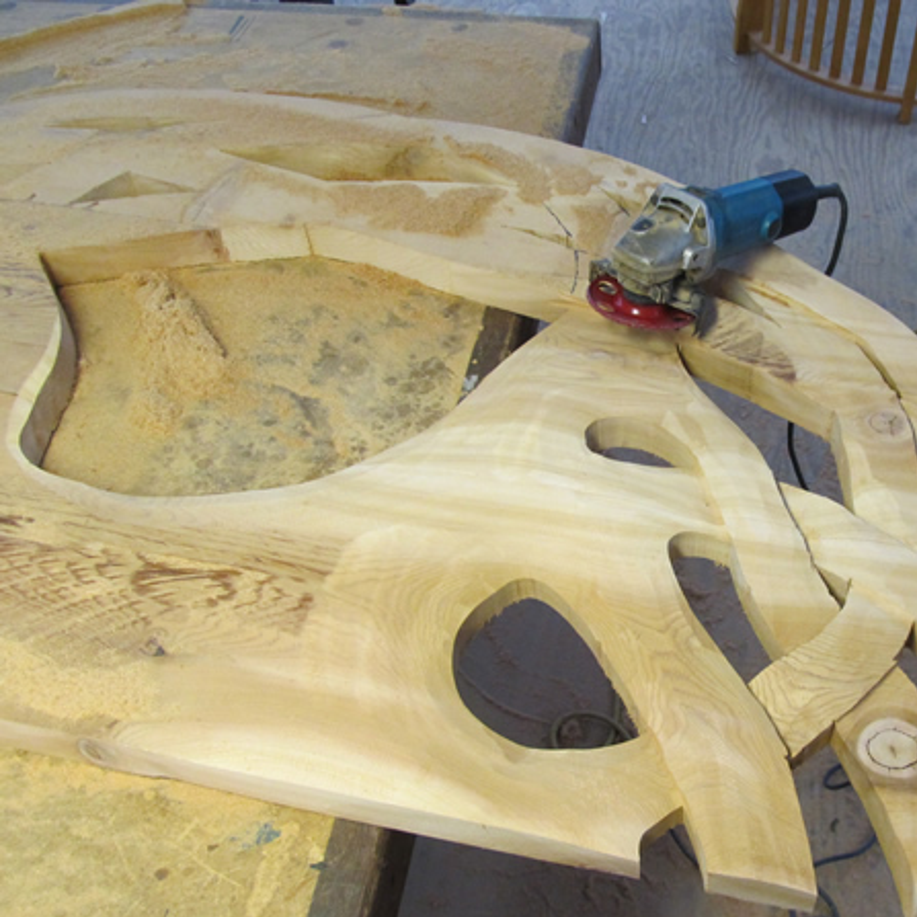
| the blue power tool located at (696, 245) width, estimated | 101 mm |
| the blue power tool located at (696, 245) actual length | 270 mm |
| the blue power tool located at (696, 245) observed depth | 1280 mm |
